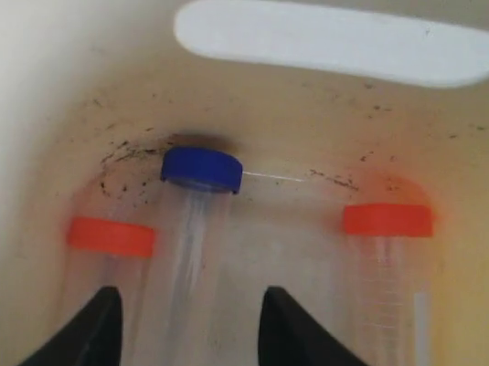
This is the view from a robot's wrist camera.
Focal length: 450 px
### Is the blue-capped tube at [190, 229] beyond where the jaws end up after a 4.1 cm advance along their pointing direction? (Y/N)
Y.

